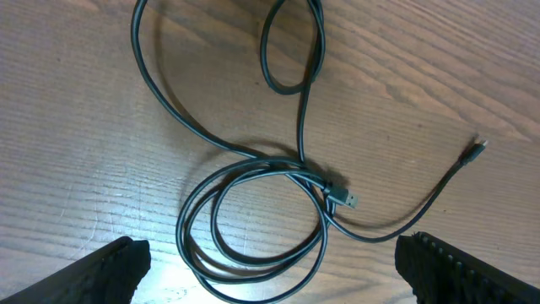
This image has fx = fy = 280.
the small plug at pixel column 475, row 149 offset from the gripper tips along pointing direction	190 mm
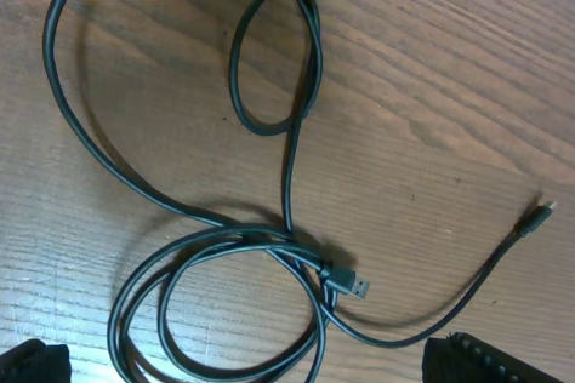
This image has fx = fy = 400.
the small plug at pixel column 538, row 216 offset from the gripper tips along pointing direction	189 mm
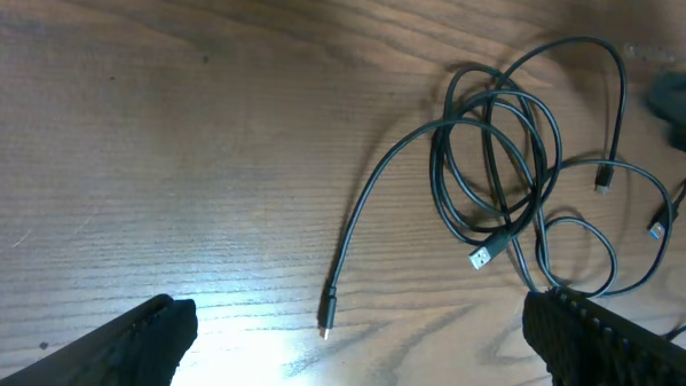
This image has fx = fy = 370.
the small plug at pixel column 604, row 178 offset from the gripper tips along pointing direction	244 mm
